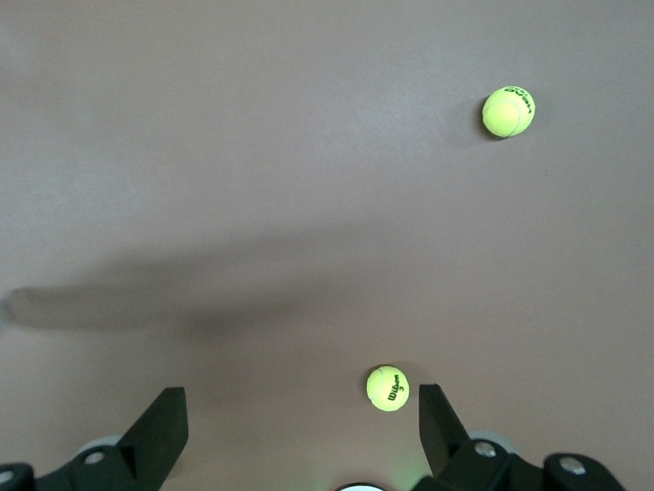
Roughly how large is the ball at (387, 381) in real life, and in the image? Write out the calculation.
Actual span: about 7.0 cm
Opposite edges: (387, 365), (387, 411)
Span in pixels = 411 - 365 = 46 px
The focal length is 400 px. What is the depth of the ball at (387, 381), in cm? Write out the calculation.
Distance from the camera = focal length * actual span / span in pixels = 400 * 7.0 / 46 = 60.9 cm
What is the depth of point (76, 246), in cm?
65.2
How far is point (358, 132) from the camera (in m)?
0.594
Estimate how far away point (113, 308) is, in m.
0.671
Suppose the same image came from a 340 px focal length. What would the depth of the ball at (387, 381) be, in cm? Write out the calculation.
Distance from the camera = focal length * actual span / span in pixels = 340 * 7.0 / 46 = 51.7 cm
